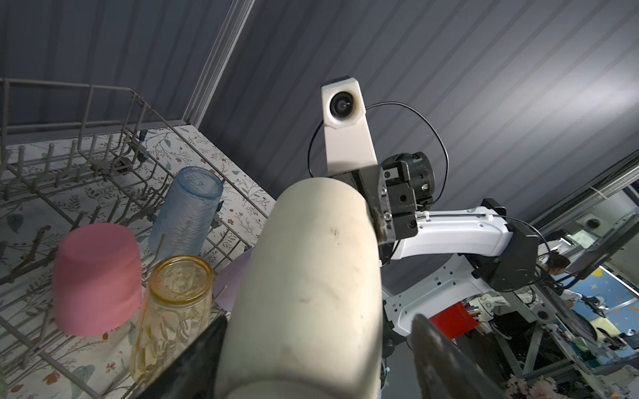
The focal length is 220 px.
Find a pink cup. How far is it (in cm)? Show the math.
Position in the image: (96, 283)
Opposite edges: (95, 223), (97, 334)
Size in the image = √((97 - 95)² + (334 - 223)²) = 111 px
Real size ≈ 12.1 cm
Distance = focal length · real size / size in the image = 220 · 12.1 / 111 = 24.0 cm
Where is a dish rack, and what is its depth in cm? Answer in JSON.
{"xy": [107, 165], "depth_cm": 42.9}
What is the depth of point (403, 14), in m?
0.551
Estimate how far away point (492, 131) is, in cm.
59.6
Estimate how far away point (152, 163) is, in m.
0.539
